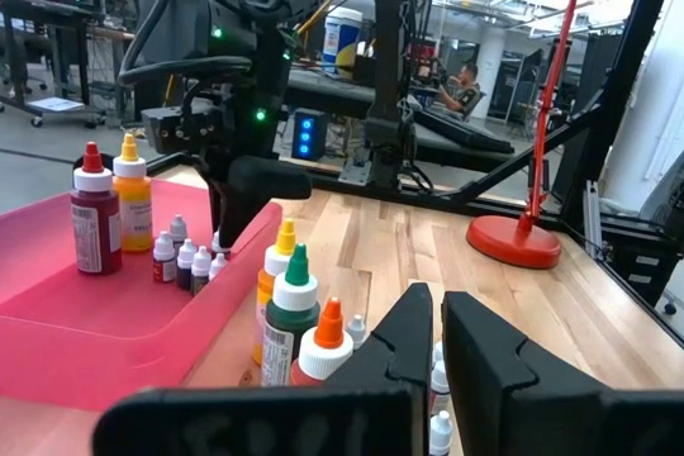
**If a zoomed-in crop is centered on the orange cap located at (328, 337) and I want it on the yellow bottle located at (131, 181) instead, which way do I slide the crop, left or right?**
left

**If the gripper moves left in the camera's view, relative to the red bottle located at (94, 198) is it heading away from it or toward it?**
toward it

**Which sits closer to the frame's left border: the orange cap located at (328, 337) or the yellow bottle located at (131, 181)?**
the yellow bottle

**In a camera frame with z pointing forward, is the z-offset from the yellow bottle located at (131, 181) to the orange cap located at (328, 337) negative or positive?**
negative

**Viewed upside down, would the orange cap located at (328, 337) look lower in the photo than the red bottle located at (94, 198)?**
no

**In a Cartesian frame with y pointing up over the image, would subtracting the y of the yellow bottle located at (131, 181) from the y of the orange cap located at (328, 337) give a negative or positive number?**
negative

